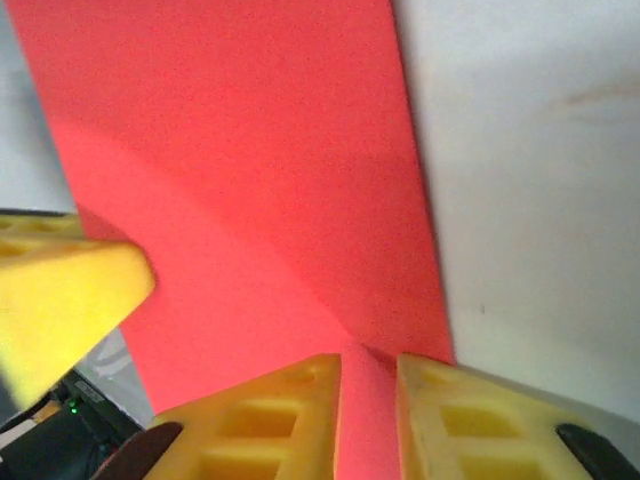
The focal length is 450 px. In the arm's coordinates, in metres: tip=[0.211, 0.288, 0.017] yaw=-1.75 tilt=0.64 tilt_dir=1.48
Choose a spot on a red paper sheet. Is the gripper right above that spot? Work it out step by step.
Red paper sheet: at (220, 82)
Spot straight below the gripper: (374, 370)
Gap right in the image ≈ -0.035 m
Gap up in the image ≈ 0.056 m
Image right, in the arm's axes = (cos(yaw), sin(yaw)) = (cos(-1.75), sin(-1.75)) = (-0.178, -0.984)
Image up, in the arm's axes = (-sin(yaw), cos(yaw)) = (0.984, -0.178)
Move = gap right × image right + gap up × image up = -0.035 × (-0.178, -0.984) + 0.056 × (0.984, -0.178) = (0.061, 0.024) m
New position = tip + move = (0.211, 0.288) + (0.061, 0.024) = (0.272, 0.312) m
Distance to move = √(0.061² + 0.024²) = 0.066 m
Lined up (within 0.02 m)? 0.066 ≥ 0.02, so no
